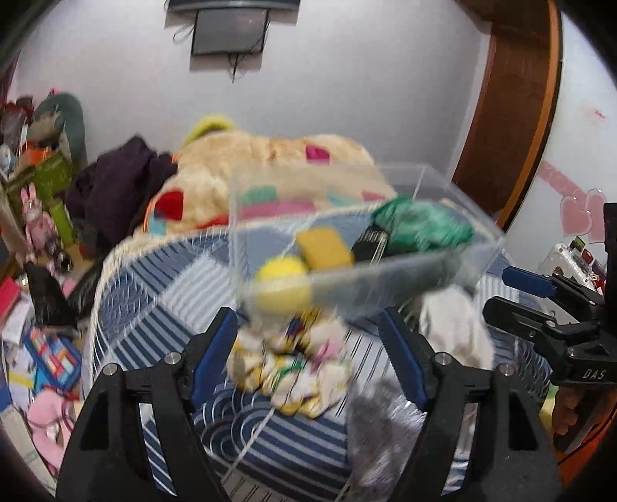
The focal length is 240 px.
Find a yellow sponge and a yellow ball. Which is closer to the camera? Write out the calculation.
Yellow sponge: at (322, 246), depth ≈ 20.4 cm
Yellow ball: at (277, 299), depth ≈ 14.0 cm
Compare the depths: 14.0 < 20.4
Closer: yellow ball
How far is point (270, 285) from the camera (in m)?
0.130
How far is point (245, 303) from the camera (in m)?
0.137
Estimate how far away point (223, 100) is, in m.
1.097
